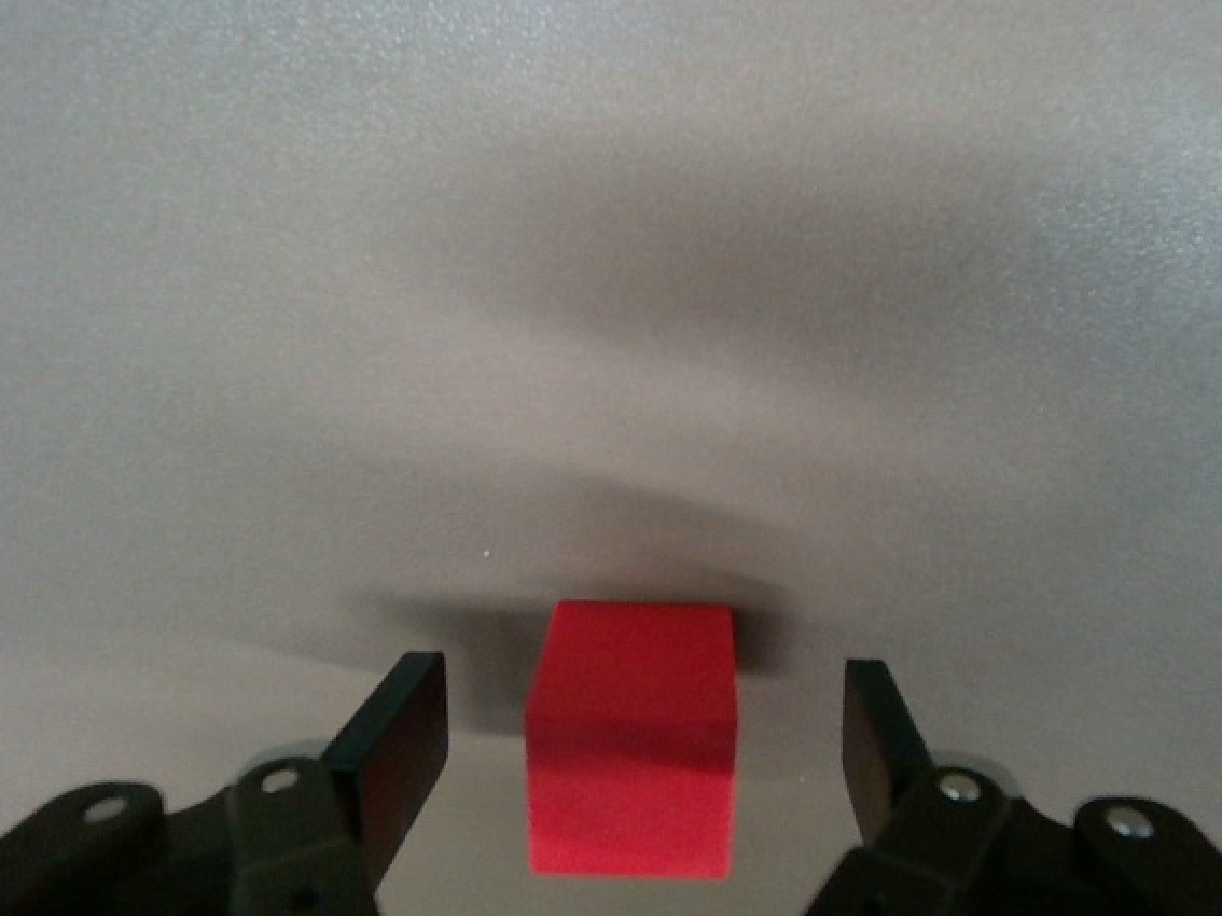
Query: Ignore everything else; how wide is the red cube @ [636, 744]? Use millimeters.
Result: 33 millimeters.
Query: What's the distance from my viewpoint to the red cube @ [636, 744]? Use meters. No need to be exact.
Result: 0.13 meters.
